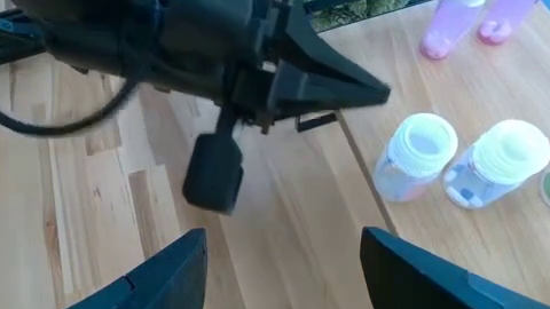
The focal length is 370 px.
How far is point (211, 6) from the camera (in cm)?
17.5
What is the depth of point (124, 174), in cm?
42.8
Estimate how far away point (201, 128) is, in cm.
44.5
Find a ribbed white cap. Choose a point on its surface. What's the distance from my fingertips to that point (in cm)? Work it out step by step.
Where the fingertips would meet: at (291, 242), depth ≈ 10.9 cm
Ribbed white cap: at (511, 156), depth ≈ 20.6 cm
Ahead = object depth - fingertip depth = 20.6 - 10.9 = 9.7 cm
Right of the fingertips ≈ 13.3 cm
Down from the fingertips ≈ -3.2 cm
Distance = √(ahead² + right² + down²) = √(9.7² + 13.3² + (-3.2)²) = 16.8 cm
